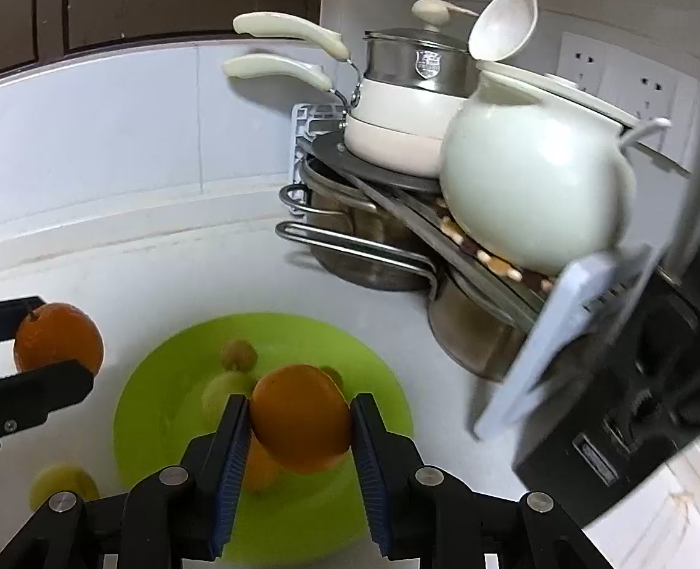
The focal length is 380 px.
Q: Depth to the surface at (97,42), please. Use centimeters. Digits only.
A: 33.5
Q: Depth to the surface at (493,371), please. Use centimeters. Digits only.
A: 33.2
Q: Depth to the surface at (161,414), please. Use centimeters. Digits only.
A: 24.7
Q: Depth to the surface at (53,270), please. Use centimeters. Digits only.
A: 37.4
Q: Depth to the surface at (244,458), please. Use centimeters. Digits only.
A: 9.8
